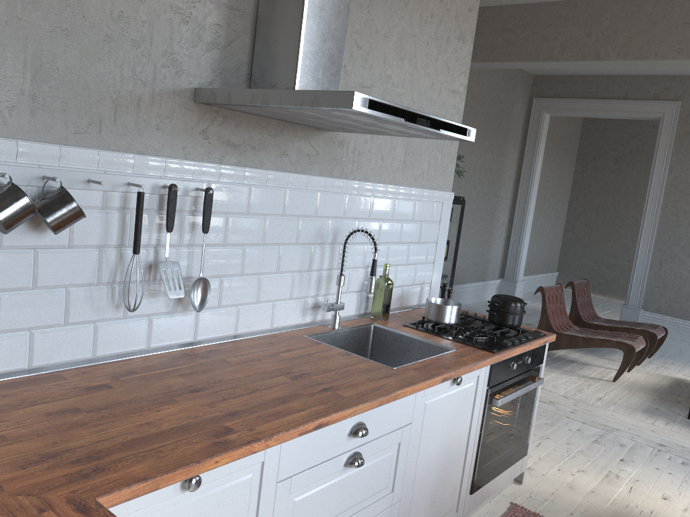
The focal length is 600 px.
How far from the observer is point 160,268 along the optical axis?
1.94 metres

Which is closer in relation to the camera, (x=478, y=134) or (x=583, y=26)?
(x=583, y=26)

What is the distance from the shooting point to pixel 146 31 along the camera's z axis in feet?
6.16

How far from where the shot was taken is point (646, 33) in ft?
16.0

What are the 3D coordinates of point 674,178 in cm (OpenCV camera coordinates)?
(383, -102, 753)

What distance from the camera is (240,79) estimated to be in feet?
7.20

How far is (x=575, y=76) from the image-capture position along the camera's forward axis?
825 cm

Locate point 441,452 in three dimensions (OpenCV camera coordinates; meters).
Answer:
(0.28, 0.78, 2.39)

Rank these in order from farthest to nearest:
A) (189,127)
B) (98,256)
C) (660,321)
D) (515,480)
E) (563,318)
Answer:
(660,321)
(563,318)
(515,480)
(189,127)
(98,256)

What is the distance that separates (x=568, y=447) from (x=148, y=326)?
9.42ft

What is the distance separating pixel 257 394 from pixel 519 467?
6.18 feet

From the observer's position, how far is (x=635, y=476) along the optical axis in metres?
3.54

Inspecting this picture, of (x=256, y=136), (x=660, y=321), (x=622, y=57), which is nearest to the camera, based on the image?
(x=256, y=136)

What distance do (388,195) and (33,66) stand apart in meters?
1.69

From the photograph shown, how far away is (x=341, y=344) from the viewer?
8.77 feet

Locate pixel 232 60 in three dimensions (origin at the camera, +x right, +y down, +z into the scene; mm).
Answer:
(-497, -715, 2150)

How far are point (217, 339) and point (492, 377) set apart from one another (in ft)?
3.92

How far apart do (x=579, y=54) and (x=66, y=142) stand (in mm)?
4629

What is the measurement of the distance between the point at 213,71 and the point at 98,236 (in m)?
0.70

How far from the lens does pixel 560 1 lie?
5299mm

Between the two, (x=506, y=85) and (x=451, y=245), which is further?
(x=506, y=85)

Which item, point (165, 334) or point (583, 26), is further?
point (583, 26)

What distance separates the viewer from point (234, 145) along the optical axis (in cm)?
223
